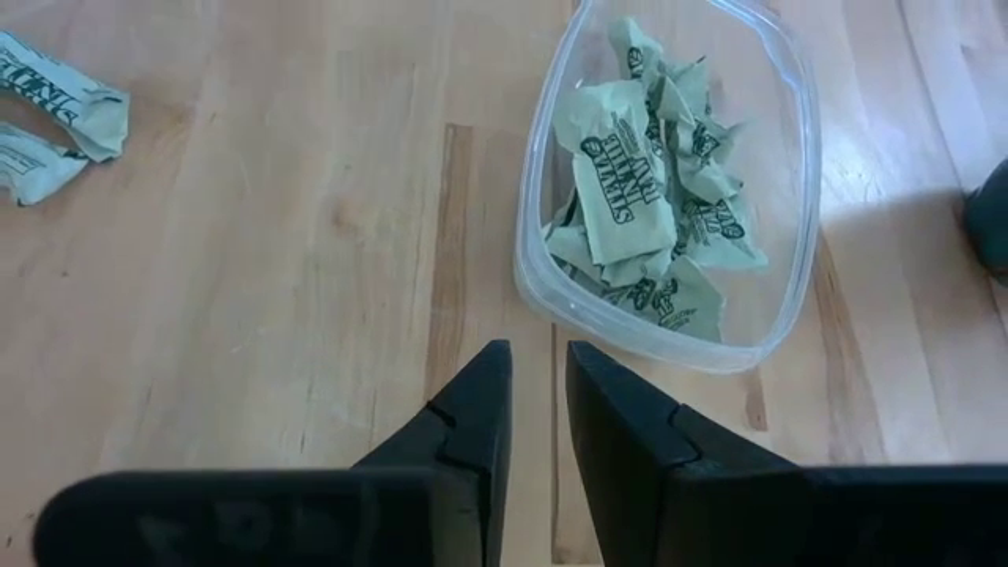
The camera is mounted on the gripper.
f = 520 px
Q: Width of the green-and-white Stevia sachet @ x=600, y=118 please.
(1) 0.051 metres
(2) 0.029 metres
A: 2
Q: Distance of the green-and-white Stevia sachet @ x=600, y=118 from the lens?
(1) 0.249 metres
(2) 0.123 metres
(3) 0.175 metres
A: 3
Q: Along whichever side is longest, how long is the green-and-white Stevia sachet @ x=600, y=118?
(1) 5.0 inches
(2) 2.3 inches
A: 2
